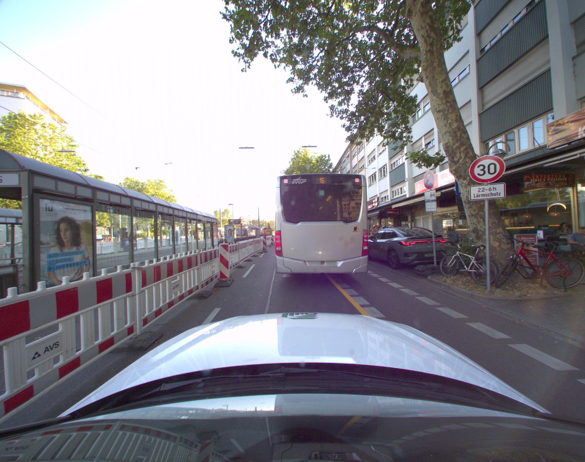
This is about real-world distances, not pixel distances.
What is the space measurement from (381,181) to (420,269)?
20374 mm

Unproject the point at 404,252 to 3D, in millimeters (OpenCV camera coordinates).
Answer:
(3861, 801, 7853)

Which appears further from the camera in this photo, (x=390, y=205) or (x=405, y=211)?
(x=405, y=211)

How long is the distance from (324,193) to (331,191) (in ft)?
0.61

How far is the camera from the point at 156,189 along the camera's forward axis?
6211cm

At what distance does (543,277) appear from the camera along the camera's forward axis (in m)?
4.85

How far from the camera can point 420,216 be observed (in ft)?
58.7

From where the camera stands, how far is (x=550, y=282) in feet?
15.6

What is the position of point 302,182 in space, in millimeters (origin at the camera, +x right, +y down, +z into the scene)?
(153, -1220, 5778)

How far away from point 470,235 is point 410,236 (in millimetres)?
2048

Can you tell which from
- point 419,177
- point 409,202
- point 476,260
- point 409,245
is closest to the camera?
point 476,260

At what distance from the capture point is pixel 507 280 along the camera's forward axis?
478 centimetres

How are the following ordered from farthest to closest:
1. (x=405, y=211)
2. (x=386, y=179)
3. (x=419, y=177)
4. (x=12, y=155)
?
(x=386, y=179) → (x=405, y=211) → (x=419, y=177) → (x=12, y=155)

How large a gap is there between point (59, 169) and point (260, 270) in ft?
19.9

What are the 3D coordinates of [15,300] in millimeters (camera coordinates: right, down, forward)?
(-4769, 1176, 3708)

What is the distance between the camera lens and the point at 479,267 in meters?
5.25

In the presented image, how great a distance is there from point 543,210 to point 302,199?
1836 cm

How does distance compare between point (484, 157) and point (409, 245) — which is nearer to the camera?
point (484, 157)

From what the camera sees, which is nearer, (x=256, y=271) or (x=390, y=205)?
(x=256, y=271)

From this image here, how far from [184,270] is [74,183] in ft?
10.4

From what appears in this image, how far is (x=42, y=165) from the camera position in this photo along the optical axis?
14.6ft

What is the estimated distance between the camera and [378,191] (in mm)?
25955

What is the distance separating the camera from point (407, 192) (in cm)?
1891
